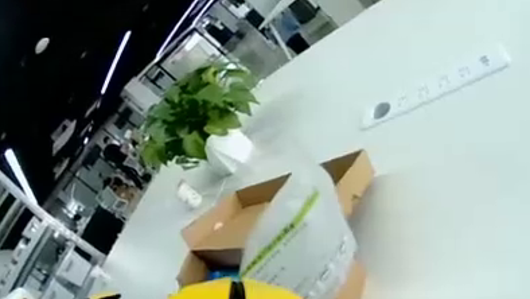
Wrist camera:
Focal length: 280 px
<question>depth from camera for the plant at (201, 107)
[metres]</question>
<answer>0.714</answer>
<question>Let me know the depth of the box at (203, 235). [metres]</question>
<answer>0.502</answer>
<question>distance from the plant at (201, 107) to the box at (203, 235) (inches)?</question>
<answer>13.4</answer>
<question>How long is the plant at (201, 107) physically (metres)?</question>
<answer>0.365</answer>
